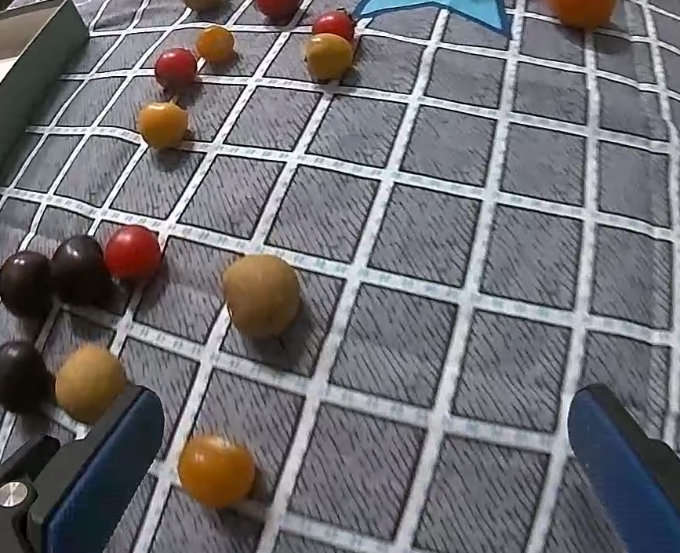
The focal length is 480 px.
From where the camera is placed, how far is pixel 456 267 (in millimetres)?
163

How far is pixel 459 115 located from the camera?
0.627 ft

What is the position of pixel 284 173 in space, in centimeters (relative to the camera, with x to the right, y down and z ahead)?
(-2.2, -4.1, 18.8)

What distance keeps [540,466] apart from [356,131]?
145 mm

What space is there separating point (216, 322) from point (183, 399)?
1.16 inches

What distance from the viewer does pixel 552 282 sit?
0.507 ft

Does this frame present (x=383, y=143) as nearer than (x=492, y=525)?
No

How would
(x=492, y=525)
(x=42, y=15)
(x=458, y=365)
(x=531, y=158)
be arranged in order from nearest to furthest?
(x=492, y=525) → (x=458, y=365) → (x=531, y=158) → (x=42, y=15)

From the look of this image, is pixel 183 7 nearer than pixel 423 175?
No

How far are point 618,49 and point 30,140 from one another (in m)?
0.327

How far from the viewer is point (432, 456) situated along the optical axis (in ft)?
0.449

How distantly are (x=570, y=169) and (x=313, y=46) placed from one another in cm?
12.3

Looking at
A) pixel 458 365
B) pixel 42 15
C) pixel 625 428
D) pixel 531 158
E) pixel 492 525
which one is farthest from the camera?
pixel 42 15

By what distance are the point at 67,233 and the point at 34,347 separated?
0.192 ft

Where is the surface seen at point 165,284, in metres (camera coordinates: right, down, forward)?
(-0.066, 0.003, 0.175)

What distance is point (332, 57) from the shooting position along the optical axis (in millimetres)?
199

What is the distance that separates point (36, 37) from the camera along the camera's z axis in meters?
0.222

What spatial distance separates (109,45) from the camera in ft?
0.846

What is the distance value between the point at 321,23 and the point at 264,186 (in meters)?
0.089

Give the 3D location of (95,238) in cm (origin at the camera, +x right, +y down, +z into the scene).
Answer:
(-10.6, -1.5, 18.9)

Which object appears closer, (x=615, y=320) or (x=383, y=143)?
(x=615, y=320)

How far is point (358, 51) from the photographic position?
0.713 feet

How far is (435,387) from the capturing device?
145 millimetres
